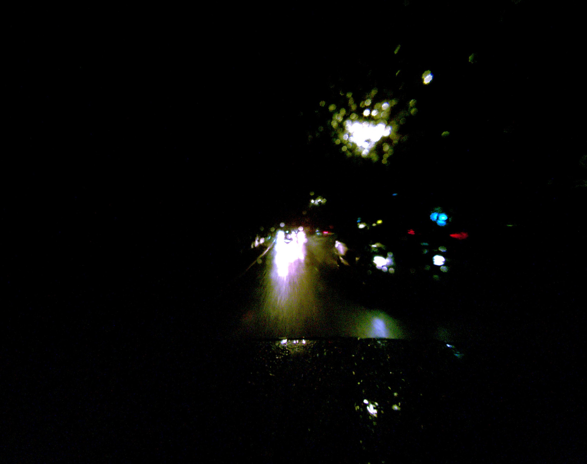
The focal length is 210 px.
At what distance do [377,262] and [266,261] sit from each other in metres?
7.22

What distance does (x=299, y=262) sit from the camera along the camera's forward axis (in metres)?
10.7

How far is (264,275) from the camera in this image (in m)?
7.87

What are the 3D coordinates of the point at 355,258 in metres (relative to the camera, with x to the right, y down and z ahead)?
(1.79, 0.72, 6.09)

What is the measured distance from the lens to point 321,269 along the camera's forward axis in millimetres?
8713

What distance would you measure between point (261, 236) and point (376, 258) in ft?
59.2

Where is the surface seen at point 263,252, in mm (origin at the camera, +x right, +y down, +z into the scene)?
(-2241, 1350, 15008)

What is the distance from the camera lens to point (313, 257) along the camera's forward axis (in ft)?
40.6

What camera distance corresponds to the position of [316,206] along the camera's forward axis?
53861 millimetres

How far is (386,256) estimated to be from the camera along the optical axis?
5.54 meters

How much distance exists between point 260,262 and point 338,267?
4292 mm

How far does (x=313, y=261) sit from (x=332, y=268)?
8.00ft

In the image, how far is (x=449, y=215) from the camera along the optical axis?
22561 millimetres

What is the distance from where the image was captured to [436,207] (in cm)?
2320

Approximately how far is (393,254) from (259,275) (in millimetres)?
4693

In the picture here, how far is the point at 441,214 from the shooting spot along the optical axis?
22969 millimetres

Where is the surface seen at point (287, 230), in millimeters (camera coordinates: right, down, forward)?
(-1093, -679, 32469)
